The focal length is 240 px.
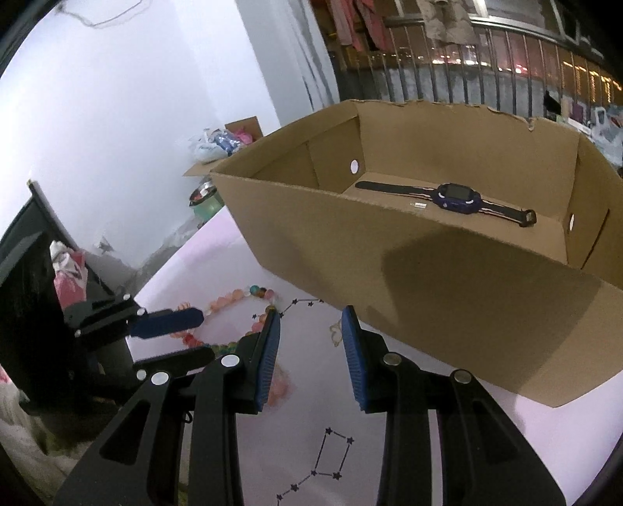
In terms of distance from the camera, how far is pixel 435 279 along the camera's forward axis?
0.088m

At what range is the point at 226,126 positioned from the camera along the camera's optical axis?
54.42 inches

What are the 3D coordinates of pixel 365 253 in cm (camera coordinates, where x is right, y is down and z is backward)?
(2.6, -0.3, -10.8)

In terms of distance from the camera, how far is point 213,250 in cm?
29.9

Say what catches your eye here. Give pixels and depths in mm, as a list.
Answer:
- dark blue watch [454, 195]: 223 mm
- small metal charm [335, 334]: 170 mm
- box [448, 265]: 78 mm

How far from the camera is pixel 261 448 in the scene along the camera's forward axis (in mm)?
120

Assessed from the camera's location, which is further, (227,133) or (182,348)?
(227,133)

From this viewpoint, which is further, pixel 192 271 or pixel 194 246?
pixel 194 246

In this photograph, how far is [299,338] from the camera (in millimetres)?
176

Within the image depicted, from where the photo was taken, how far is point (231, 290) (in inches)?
9.23

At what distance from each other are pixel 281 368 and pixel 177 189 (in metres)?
1.563

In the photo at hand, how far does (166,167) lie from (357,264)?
157.3 centimetres

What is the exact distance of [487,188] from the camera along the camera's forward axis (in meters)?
0.217

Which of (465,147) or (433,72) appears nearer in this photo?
(465,147)

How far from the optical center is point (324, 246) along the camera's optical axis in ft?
0.427

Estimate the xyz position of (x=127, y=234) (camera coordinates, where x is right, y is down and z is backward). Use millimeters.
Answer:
(-1165, -152, -1206)

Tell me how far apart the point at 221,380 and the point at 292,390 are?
9.3 cm

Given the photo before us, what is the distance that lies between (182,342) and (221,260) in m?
0.110
